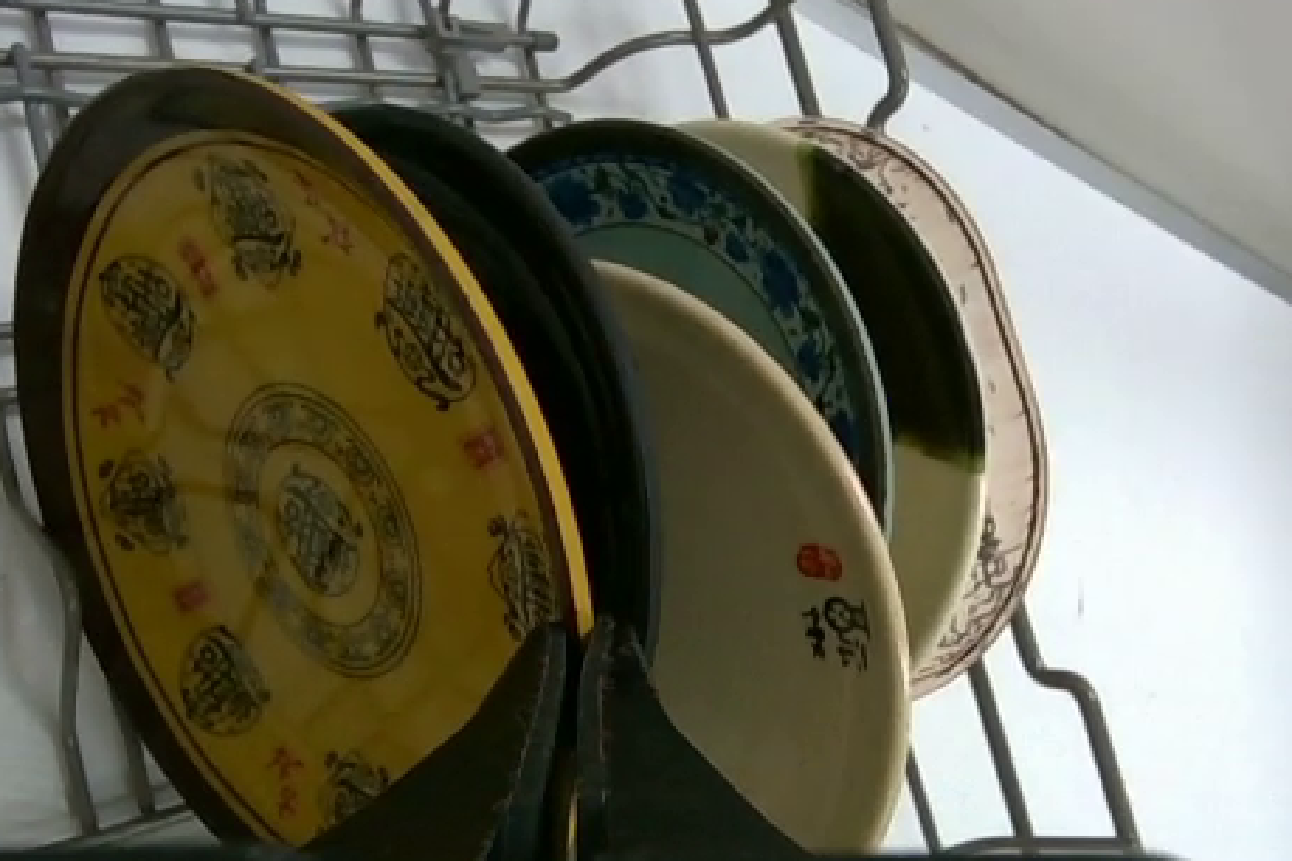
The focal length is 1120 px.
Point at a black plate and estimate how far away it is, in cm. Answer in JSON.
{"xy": [544, 288], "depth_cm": 17.2}
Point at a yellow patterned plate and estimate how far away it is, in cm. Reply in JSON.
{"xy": [299, 485], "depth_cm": 19.2}
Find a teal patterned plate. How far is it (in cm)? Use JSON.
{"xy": [651, 201], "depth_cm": 22.6}
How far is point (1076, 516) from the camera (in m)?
0.467
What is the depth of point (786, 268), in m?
0.208
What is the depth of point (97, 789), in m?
0.244
